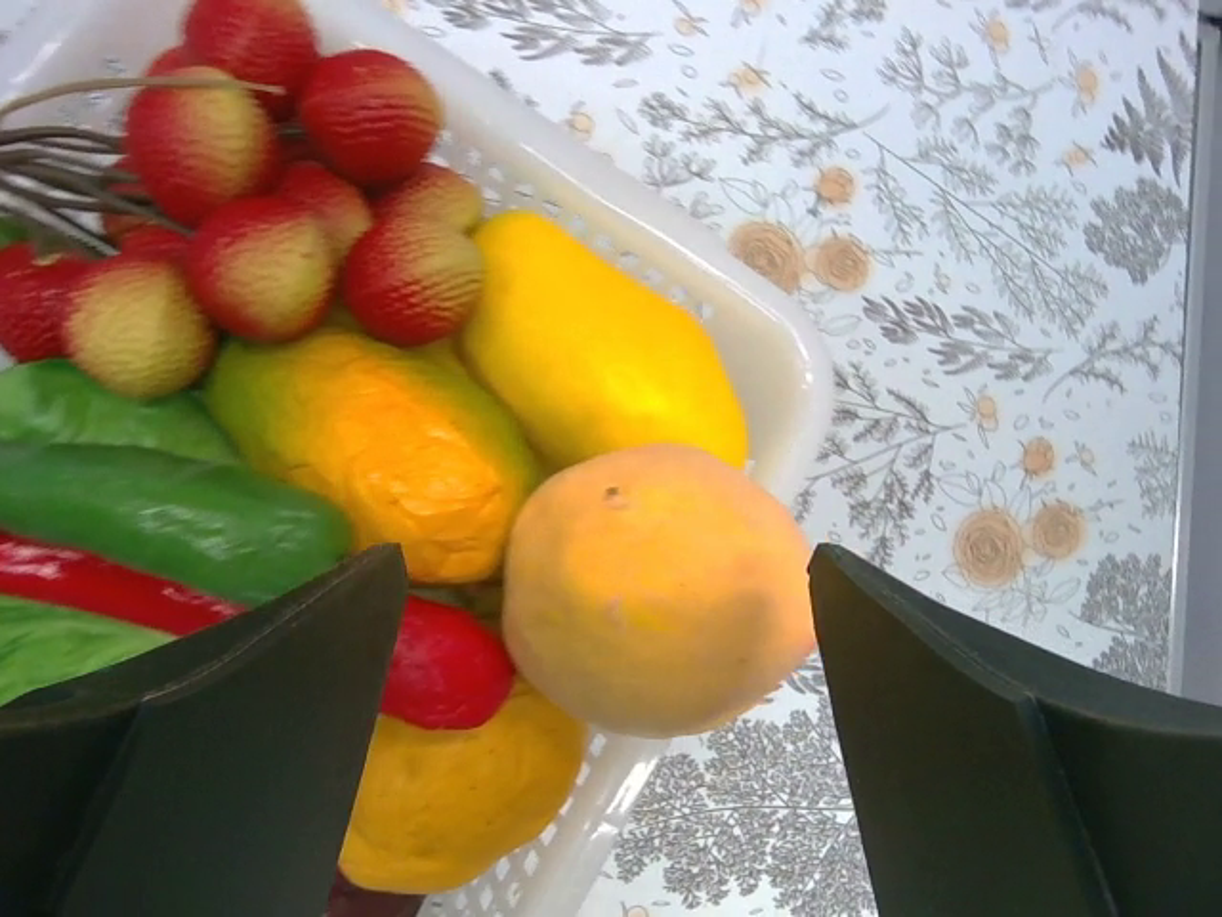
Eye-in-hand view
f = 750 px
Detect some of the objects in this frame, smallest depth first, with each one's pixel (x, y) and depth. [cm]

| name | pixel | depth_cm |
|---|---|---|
| green cucumber | [224, 532] | 16.9 |
| red chili pepper | [447, 671] | 18.5 |
| orange green mango | [419, 457] | 19.2 |
| green cucumber | [50, 400] | 19.9 |
| red lychee bunch | [275, 180] | 20.5 |
| green cucumber | [41, 644] | 21.2 |
| yellow lemon | [590, 360] | 22.2 |
| white plastic basket | [779, 365] | 24.8 |

